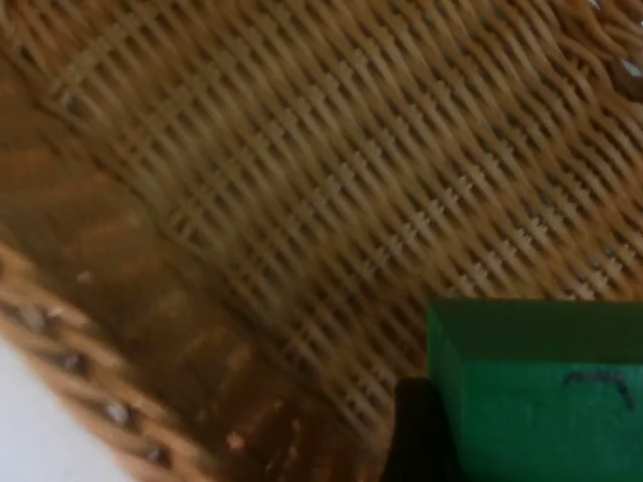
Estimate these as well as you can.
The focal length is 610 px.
From the camera, how far is point (246,175)?
1) 69.2 cm
2) 17.9 cm
3) 35.2 cm

2) 17.9 cm

Estimate the distance from the camera to point (89,331).
1) 6.3 cm
2) 12.3 cm

2) 12.3 cm

Tell me the distance from the camera to point (588,211).
1) 7.0 cm
2) 30.2 cm
3) 18.5 cm
4) 11.4 cm

3) 18.5 cm

depth of point (280,428)
1) 15.4 cm
2) 50.0 cm
3) 90.1 cm
4) 27.8 cm

1) 15.4 cm

